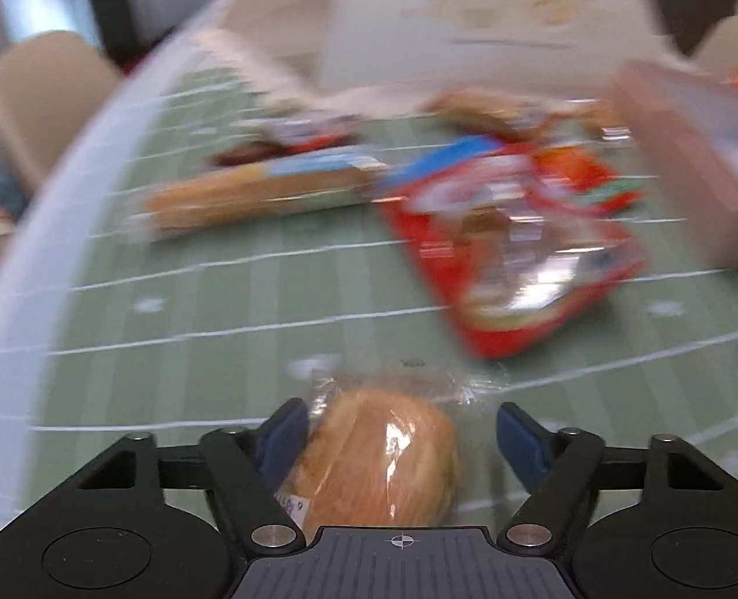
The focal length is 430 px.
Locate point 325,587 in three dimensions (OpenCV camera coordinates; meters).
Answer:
(-0.007, 0.039, 0.050)

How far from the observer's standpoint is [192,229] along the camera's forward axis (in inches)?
10.40

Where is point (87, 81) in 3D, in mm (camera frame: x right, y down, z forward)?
(-668, -507, 758)

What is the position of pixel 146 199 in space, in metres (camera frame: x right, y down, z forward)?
(-0.146, -0.066, 0.253)

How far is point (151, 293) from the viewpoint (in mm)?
241

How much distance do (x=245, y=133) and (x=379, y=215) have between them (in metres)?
0.168

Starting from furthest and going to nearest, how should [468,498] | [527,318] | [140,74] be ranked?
[140,74] → [527,318] → [468,498]

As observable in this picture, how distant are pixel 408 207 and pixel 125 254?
0.193 metres

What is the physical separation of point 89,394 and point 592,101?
1.532ft

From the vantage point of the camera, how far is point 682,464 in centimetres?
6.7

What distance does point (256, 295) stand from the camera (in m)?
0.234

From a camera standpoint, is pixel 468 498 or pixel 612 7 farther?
pixel 612 7

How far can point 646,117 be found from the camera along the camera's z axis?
0.906 feet

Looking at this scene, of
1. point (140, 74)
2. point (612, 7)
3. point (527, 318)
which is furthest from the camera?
point (140, 74)

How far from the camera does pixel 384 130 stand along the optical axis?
13.10 inches

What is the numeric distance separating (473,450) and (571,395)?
0.056 meters

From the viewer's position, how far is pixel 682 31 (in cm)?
108.1

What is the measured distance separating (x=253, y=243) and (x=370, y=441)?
0.160 metres

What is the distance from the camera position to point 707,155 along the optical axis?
0.688ft

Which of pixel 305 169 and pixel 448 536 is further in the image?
pixel 305 169

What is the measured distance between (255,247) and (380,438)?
0.518 feet

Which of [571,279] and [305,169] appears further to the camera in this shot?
[305,169]

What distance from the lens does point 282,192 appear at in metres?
0.250
